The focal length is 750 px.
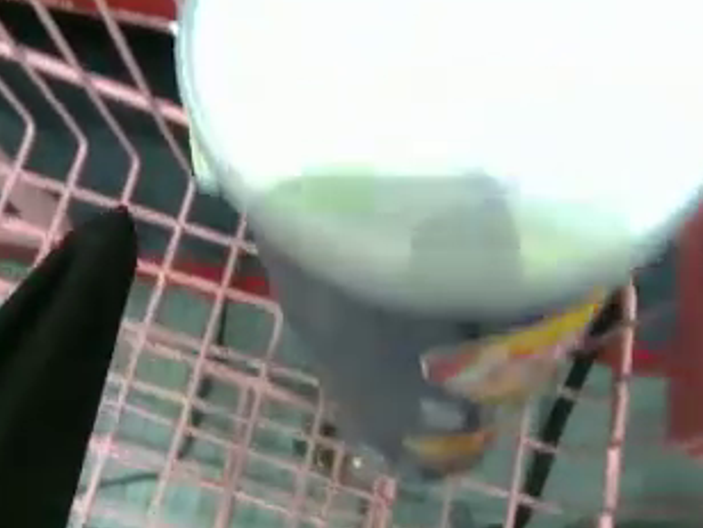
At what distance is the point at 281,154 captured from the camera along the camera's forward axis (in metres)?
0.085

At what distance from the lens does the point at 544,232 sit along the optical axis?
0.082 meters

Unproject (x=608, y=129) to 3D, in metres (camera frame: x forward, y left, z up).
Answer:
(0.085, -0.030, 0.016)

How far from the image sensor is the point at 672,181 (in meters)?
0.084

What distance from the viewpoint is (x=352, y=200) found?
83 mm

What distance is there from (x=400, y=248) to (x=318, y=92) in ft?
0.069

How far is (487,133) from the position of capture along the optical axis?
0.085 metres

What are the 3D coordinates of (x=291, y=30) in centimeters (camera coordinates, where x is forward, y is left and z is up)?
(8.9, 0.7, 2.8)

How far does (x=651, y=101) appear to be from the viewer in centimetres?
8.6

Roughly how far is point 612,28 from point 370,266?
1.64 inches

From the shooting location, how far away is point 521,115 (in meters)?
0.085

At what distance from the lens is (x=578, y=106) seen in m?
0.086

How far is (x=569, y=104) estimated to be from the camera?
0.086m

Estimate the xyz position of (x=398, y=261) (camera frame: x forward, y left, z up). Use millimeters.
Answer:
(82, -6, 0)

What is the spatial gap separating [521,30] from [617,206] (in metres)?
0.024
